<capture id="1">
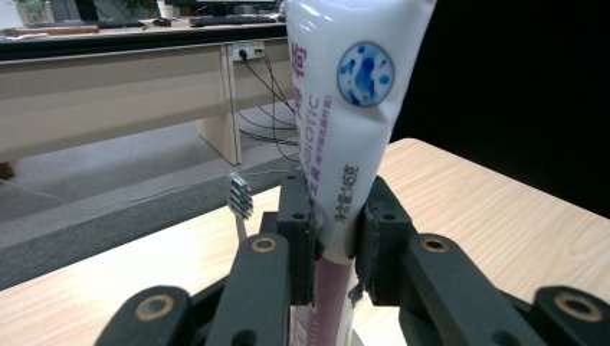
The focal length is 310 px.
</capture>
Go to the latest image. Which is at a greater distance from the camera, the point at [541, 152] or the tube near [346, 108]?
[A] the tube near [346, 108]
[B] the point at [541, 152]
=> B
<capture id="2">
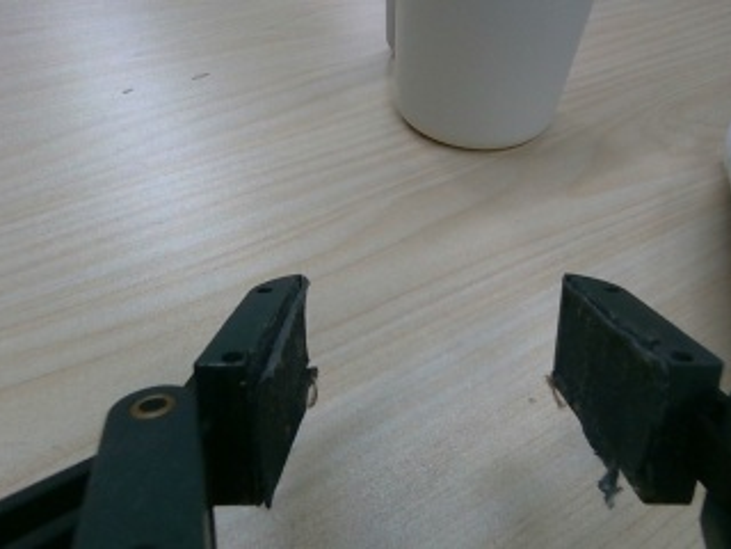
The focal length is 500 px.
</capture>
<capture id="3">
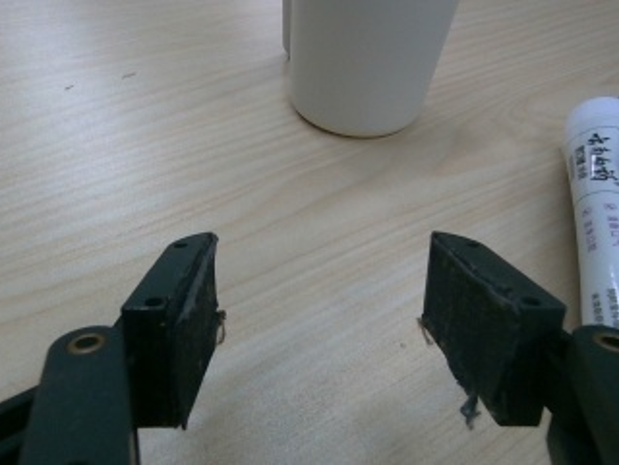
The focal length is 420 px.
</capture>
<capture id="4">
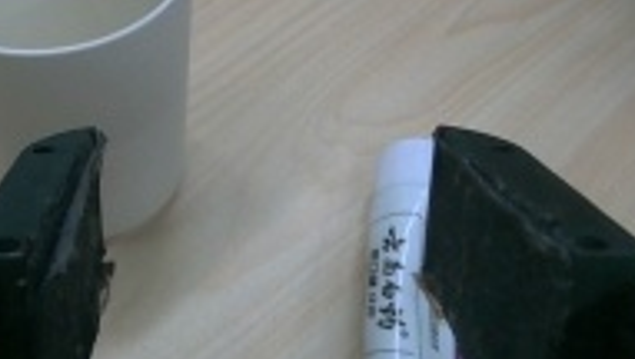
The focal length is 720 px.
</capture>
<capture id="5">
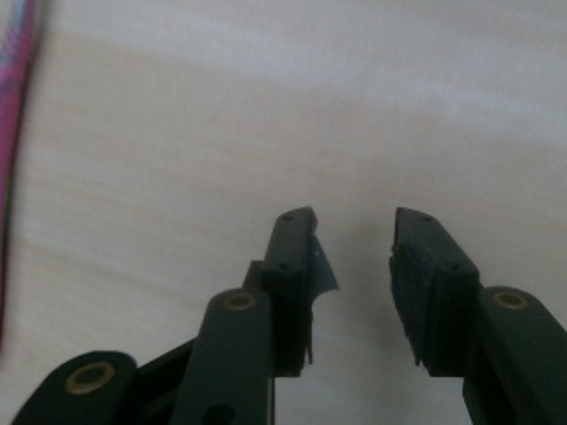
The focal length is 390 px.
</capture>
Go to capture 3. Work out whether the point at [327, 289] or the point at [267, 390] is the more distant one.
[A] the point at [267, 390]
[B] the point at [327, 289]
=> B
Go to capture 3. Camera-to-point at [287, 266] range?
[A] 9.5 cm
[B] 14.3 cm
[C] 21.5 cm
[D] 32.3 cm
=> B
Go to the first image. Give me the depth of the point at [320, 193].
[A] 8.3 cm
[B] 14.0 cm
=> A
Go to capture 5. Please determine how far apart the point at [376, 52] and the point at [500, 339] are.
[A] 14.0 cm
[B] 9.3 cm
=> B
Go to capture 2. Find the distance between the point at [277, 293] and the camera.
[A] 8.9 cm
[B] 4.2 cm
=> A
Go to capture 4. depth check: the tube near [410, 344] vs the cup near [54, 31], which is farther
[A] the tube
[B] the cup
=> B
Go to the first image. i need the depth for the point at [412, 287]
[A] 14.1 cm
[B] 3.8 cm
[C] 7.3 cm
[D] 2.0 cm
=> C
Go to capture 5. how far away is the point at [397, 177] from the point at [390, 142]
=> 1.2 cm.
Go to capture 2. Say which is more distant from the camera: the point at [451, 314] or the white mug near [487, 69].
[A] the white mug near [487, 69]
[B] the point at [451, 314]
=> A
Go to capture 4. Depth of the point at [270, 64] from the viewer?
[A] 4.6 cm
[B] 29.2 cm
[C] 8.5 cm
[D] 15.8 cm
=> B
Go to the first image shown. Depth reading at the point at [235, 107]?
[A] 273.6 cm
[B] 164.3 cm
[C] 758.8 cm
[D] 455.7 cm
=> B
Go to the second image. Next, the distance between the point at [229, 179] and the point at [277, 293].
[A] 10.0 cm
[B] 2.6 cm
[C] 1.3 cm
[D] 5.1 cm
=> A
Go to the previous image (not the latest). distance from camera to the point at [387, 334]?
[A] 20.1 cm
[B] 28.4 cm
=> A
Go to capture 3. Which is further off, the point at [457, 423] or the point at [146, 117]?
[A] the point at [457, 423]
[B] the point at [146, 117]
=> B
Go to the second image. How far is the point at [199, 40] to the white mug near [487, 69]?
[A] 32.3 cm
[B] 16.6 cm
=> B
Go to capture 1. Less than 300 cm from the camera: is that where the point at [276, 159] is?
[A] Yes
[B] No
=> A
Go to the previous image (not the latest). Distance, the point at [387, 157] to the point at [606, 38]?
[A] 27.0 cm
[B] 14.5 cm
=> B
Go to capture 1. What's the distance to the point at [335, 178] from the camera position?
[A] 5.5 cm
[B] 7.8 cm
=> B
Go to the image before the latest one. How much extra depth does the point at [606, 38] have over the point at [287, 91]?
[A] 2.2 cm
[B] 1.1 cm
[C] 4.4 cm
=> C
